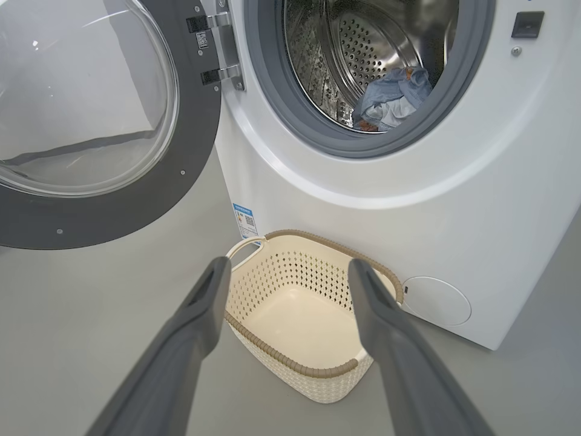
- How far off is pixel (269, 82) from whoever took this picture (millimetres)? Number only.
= 468
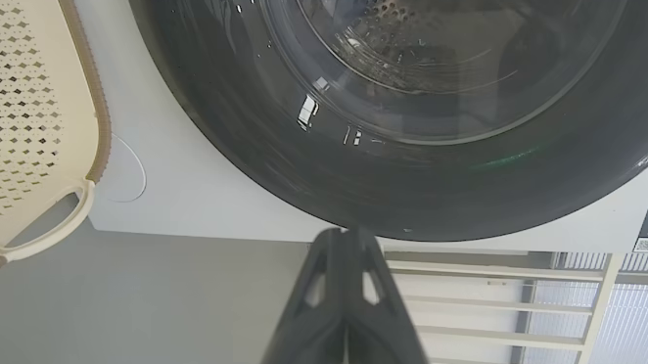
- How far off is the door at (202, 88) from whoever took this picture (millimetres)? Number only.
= 401
